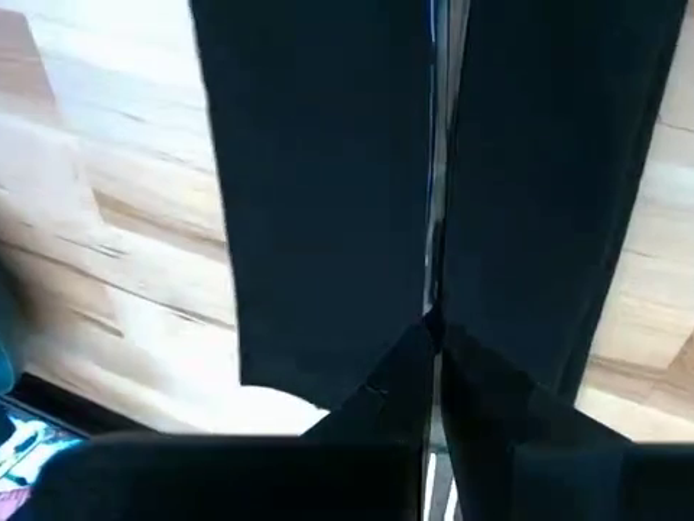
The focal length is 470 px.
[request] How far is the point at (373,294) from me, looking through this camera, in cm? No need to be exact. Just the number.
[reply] 18
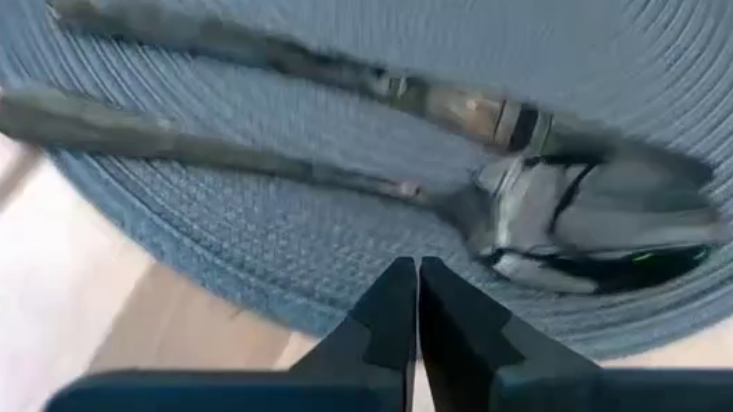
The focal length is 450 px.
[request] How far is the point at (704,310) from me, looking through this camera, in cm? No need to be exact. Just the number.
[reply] 13
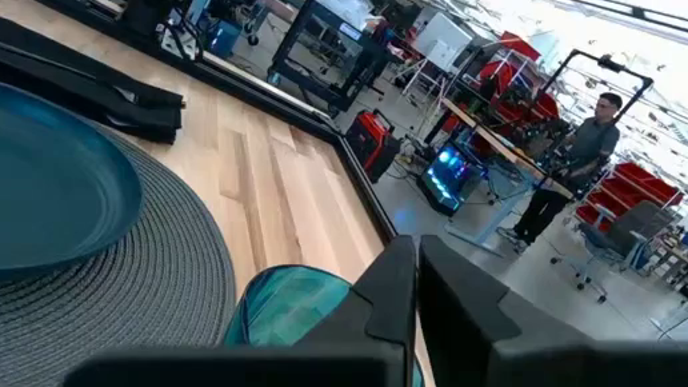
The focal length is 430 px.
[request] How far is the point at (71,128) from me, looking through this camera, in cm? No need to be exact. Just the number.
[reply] 35
